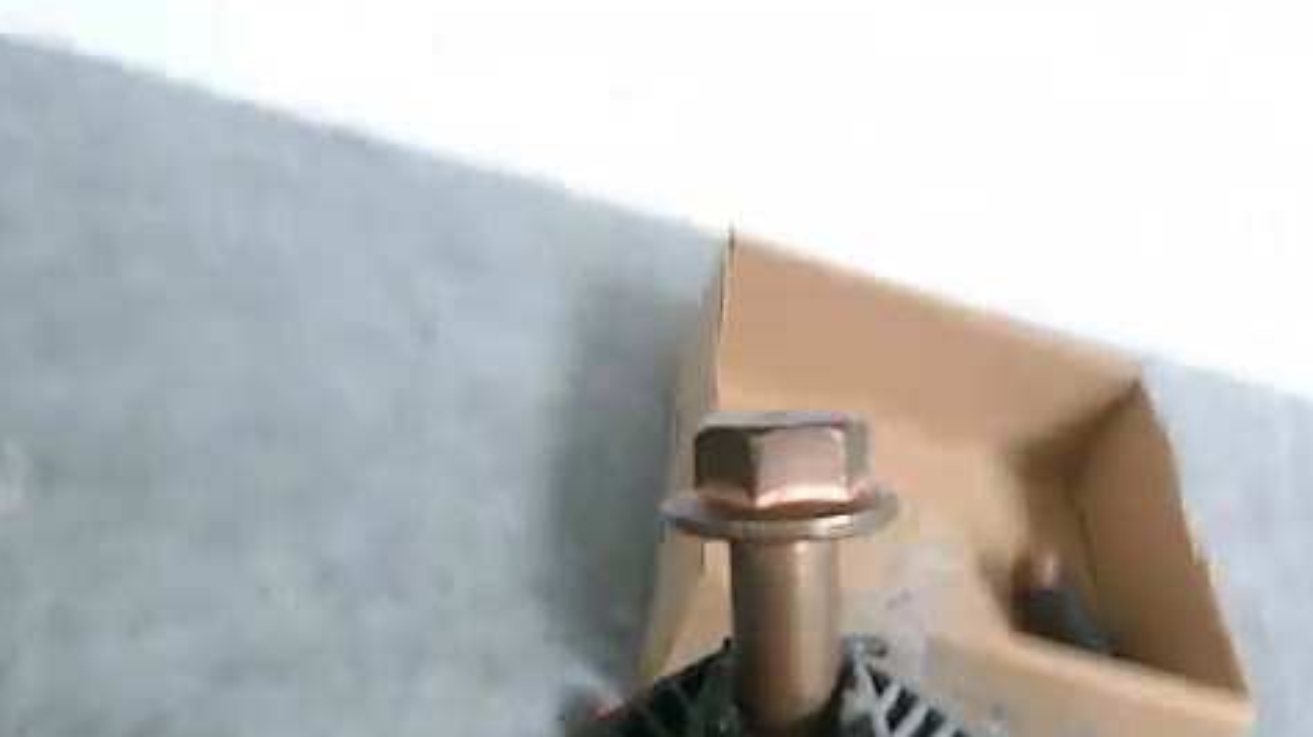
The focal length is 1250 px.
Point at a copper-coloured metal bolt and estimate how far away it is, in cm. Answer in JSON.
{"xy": [785, 486], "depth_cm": 11.3}
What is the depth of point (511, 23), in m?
0.430
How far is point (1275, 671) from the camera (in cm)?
42.5
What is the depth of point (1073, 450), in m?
0.447
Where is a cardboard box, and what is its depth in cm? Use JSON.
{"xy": [1017, 441], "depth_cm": 44.6}
